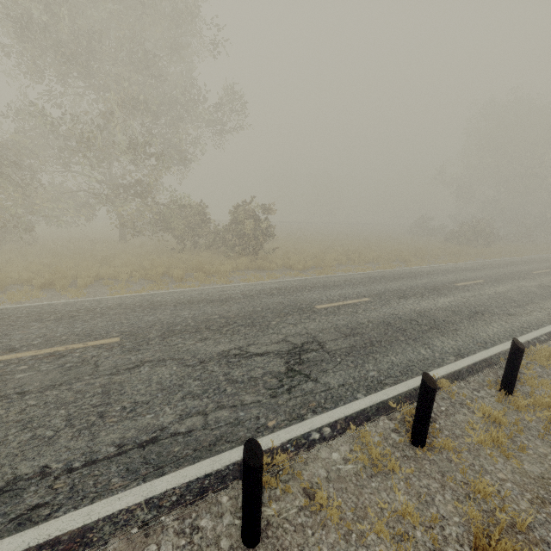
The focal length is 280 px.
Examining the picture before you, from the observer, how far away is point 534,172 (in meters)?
31.0

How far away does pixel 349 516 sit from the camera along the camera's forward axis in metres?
2.93

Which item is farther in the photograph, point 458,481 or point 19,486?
point 458,481

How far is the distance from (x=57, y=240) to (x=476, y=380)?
77.1 feet

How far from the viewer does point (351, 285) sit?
36.3 feet

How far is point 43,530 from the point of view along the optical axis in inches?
100

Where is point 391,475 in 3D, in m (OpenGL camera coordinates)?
(1.43, -2.47, -3.41)

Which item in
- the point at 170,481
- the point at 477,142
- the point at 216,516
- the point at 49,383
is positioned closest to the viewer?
the point at 216,516

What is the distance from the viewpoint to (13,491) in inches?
112

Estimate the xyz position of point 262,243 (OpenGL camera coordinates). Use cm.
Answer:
(-76, 184, -1573)

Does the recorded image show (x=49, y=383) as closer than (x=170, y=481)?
No

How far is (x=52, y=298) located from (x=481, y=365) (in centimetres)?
1207

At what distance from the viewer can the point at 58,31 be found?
11047 mm

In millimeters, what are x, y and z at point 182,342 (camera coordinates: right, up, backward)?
(-1992, -1423, -5875)

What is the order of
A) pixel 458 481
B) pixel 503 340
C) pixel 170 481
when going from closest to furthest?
1. pixel 170 481
2. pixel 458 481
3. pixel 503 340

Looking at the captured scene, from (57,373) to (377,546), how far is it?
17.0 ft

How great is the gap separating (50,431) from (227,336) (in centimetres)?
331

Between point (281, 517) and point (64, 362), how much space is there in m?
4.51

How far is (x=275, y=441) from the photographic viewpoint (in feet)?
12.0

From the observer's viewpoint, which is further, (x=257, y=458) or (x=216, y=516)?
(x=216, y=516)

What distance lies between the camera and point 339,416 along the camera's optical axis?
414 centimetres

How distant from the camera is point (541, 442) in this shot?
13.1 ft
